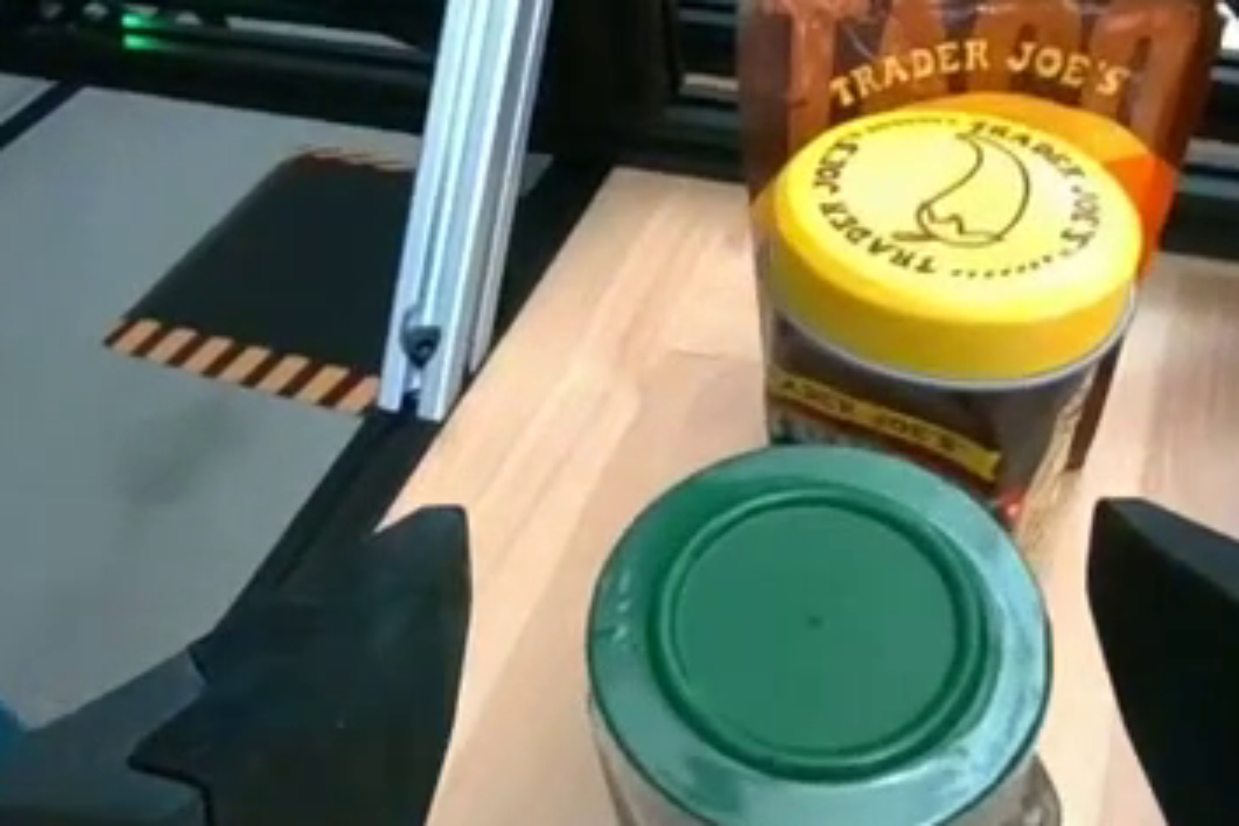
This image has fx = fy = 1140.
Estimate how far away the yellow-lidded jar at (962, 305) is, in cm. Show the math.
Real size ≈ 4.6 cm
Edge pixels: (761, 226), (1100, 360)
Size in pixels = √((1100 − 761)² + (360 − 226)²) = 365 px
Distance = focal length × real size / size in pixels = 1140 × 4.6 / 365 = 14.4 cm
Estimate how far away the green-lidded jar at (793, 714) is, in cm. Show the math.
Real size ≈ 4.1 cm
Edge pixels: (596, 714), (1041, 714)
Size in pixels = 1041 − 596 = 445 px
Distance = focal length × real size / size in pixels = 1140 × 4.1 / 445 = 10.5 cm
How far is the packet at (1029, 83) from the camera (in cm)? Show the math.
Real size ≈ 7.8 cm
Edge pixels: (741, 74), (1206, 90)
Size in pixels = √((1206 − 741)² + (90 − 74)²) = 465 px
Distance = focal length × real size / size in pixels = 1140 × 7.8 / 465 = 19.1 cm
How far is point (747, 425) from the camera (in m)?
0.269
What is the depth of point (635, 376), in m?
0.283
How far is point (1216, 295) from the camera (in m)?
0.287
